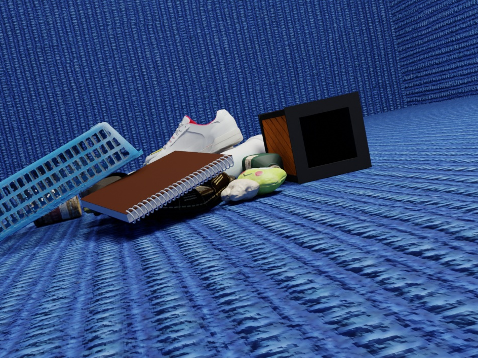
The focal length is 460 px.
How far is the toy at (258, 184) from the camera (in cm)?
80.2
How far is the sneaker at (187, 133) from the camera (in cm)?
106.4
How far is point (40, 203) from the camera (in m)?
1.172
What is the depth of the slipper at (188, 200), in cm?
82.0
